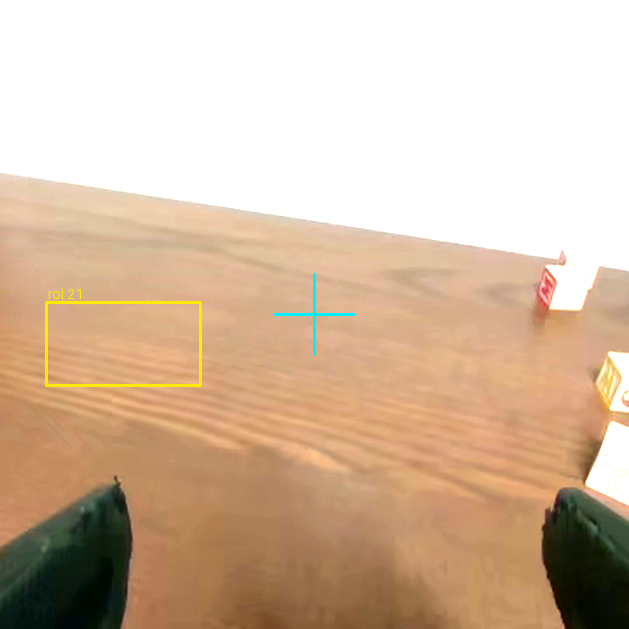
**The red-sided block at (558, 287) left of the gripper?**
no

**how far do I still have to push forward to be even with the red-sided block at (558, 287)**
14.9 inches

